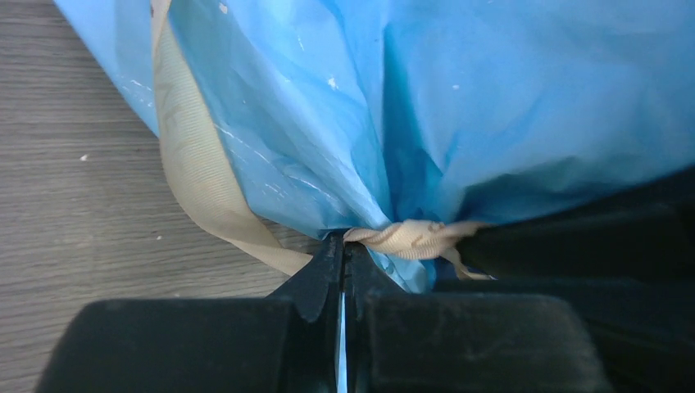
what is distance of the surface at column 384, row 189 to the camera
0.13 meters
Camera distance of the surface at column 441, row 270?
0.14 meters
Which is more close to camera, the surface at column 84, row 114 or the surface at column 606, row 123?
the surface at column 606, row 123
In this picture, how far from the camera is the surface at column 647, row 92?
0.11 meters
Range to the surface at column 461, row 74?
0.13 meters
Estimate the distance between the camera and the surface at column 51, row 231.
0.15 meters
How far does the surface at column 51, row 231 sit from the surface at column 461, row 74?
0.18 meters
